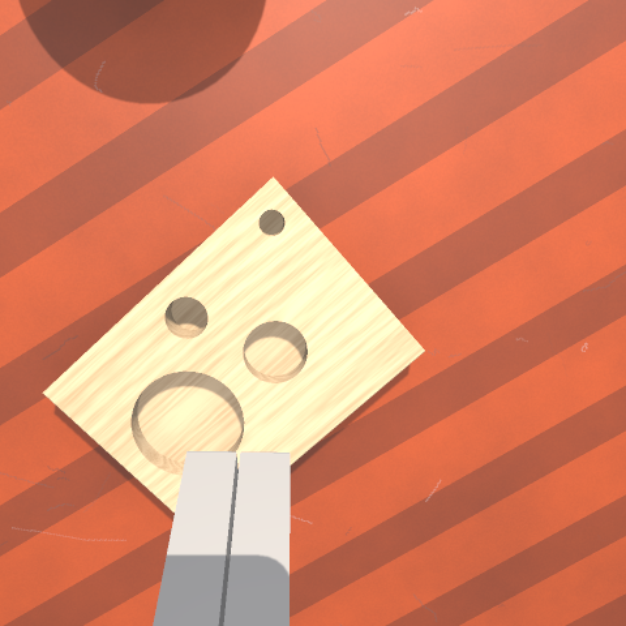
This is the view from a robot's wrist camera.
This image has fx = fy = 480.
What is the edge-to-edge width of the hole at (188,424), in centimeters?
4.1 cm
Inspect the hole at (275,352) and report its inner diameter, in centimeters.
2.3 cm
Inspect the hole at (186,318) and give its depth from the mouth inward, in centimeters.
1.3 cm
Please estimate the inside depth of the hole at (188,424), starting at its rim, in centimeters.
0.9 cm
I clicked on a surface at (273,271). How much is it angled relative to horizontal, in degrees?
0 deg
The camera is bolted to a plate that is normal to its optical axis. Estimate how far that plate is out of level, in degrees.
13 deg
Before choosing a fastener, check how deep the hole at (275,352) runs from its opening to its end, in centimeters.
0.8 cm
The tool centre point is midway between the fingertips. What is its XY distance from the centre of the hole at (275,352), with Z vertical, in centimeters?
1.2 cm
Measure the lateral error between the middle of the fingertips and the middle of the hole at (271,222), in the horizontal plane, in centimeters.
5.3 cm
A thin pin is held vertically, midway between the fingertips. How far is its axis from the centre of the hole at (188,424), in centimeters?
3.0 cm
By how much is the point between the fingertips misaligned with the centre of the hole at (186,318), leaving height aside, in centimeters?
2.9 cm
